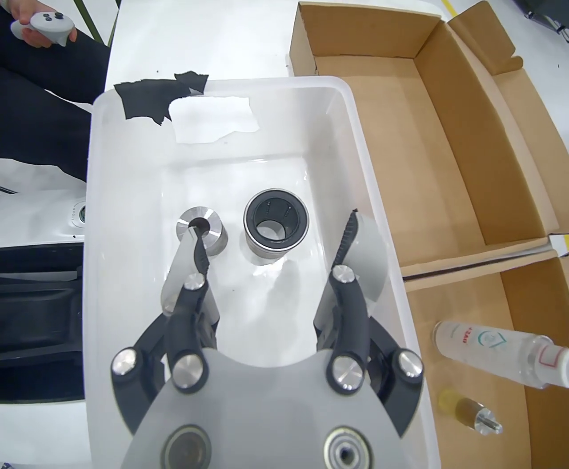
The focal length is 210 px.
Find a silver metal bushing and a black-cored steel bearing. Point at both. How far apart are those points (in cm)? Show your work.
Silver metal bushing: pixel (215, 231), depth ≈ 17.7 cm
Black-cored steel bearing: pixel (272, 252), depth ≈ 17.0 cm
Gap across the image ≈ 5.0 cm
Depth gap = 17.7 - 17.0 = 0.7 cm
Distance = √(gap across the image² + depth gap²) = √(5.0² + 0.7²) = 5.0 cm
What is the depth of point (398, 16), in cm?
25.5
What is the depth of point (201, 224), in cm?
18.2
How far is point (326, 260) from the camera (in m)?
0.230
